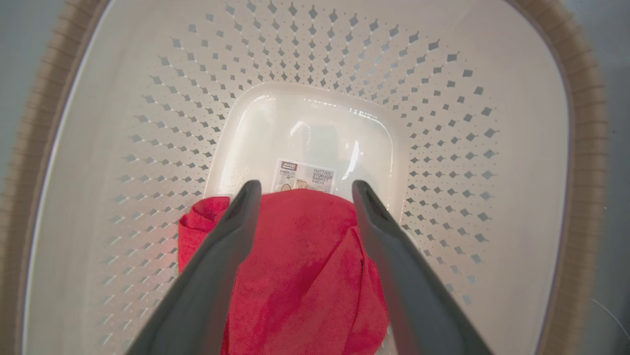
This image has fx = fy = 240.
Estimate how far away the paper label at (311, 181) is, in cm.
24.4
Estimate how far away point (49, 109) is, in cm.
9.7
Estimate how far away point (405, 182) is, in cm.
22.6
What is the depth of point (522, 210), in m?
0.117
